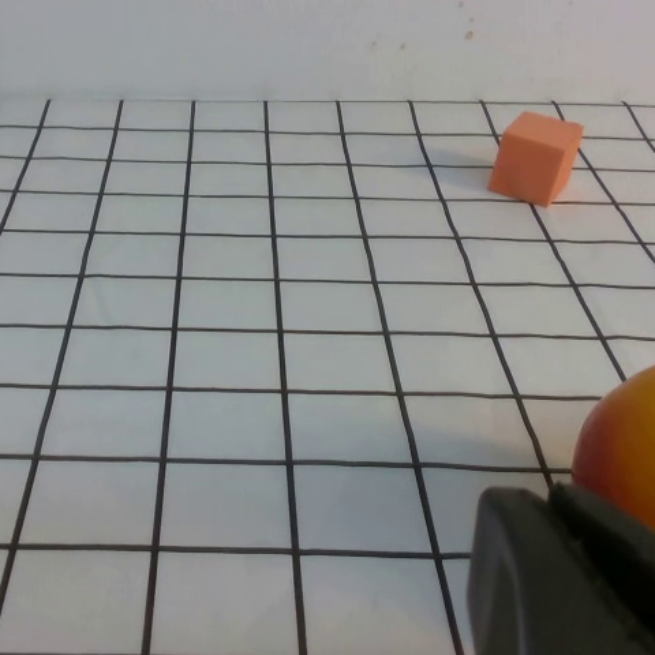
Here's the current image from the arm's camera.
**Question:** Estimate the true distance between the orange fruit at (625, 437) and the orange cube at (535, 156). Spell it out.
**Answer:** twenty-seven centimetres

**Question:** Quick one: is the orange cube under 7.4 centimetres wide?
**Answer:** yep

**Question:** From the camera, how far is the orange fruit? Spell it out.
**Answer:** twenty-five centimetres

